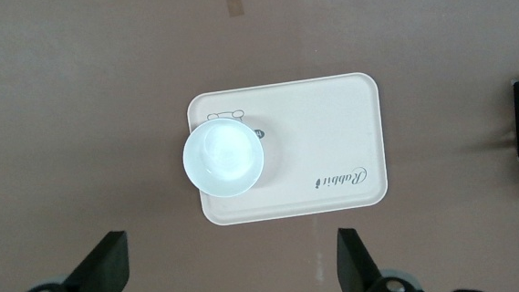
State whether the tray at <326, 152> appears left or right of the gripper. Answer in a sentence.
To grasp the tray at <326, 152>, the jaws have to slide right.

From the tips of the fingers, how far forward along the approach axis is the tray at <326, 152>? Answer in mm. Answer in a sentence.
Projected onto the approach axis, the distance from the fingertips to the tray at <326, 152> comes to 409 mm.

